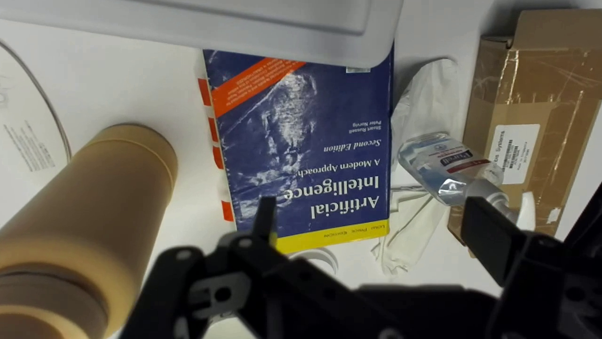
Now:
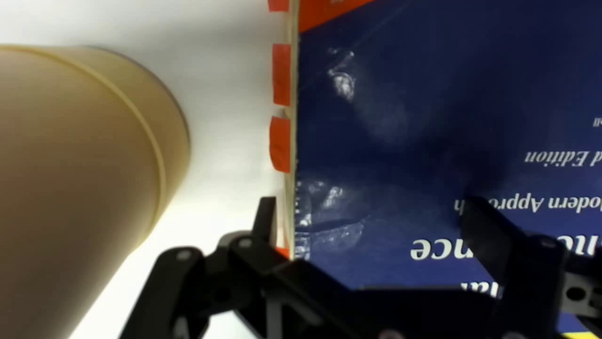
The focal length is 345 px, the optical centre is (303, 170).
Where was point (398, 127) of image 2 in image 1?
[265, 146]
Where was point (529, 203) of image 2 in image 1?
[331, 168]
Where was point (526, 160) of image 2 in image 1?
[324, 150]
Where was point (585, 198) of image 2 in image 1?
[356, 162]
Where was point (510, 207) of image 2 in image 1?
[323, 170]
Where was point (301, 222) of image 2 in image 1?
[232, 190]
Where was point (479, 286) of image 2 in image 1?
[319, 206]
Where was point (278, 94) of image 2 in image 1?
[213, 137]
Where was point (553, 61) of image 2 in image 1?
[324, 111]
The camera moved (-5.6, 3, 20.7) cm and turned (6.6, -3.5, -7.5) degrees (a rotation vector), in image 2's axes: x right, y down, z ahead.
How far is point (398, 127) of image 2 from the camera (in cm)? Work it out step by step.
Match in image 1: (265, 146)
Lens distortion: small
With the camera's turn undone = (265, 146) rotated by (-6.6, 3.5, 7.5) degrees = (287, 182)
Disparity in x = 287 - 398 = -111 px
Pixels from centre = 287 - 303 = -16 px
Depth = (focal length * move right - pixels from centre * move ahead) / disparity = (345 * (-5.6) - (-16) * 20.7) / (-111) = (-1932 - (-331.2)) / (-111) = -1600.8 / (-111) = 14.4 cm
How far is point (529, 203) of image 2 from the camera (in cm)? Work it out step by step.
Match in image 1: (331, 168)
Lens distortion: small
With the camera's turn undone = (331, 168) rotated by (-6.6, 3.5, 7.5) degrees = (350, 213)
Disparity in x = 350 - 529 = -179 px
Pixels from centre = 350 - 303 = 47 px
Depth = (focal length * move right - pixels from centre * move ahead) / disparity = (345 * (-5.6) - 47 * 20.7) / (-179) = (-1932 - 972.9) / (-179) = -2904.9 / (-179) = 16.2 cm
